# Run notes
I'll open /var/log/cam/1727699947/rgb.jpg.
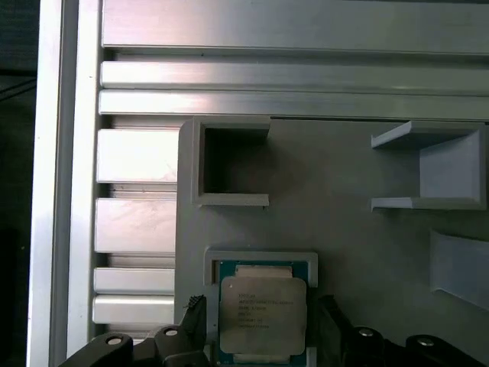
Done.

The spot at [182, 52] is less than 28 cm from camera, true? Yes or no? yes
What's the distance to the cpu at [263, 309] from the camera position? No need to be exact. 15 cm
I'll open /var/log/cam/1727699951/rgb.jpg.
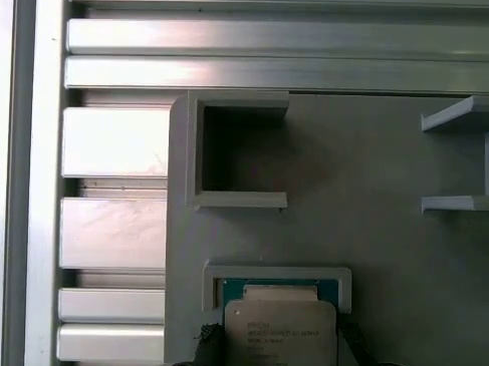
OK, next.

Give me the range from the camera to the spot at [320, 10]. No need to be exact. 18 cm
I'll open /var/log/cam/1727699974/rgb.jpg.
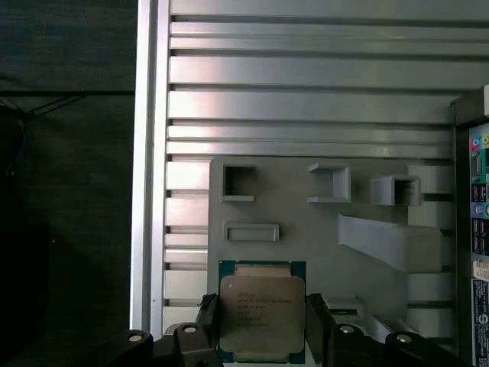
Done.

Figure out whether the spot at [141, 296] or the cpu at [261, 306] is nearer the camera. the cpu at [261, 306]
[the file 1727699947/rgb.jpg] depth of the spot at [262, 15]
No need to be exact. 18 cm
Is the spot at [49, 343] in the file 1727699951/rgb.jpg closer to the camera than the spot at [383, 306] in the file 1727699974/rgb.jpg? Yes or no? yes
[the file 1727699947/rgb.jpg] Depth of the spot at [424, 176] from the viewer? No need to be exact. 16 cm
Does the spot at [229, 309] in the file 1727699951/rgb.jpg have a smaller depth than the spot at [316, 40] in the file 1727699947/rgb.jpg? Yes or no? yes
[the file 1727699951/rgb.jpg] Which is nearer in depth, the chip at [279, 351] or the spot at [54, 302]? the chip at [279, 351]
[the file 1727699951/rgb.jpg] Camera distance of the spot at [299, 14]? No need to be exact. 18 cm
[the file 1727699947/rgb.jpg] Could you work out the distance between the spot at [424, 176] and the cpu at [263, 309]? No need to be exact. 11 cm
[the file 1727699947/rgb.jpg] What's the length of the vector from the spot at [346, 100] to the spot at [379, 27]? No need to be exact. 5 cm
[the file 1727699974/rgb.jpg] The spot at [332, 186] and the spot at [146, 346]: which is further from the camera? the spot at [332, 186]
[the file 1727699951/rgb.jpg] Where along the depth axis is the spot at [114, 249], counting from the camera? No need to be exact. 18 cm
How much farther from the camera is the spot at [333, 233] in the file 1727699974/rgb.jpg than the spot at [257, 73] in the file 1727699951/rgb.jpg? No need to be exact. 15 cm
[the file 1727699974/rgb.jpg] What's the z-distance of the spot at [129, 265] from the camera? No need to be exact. 115 cm
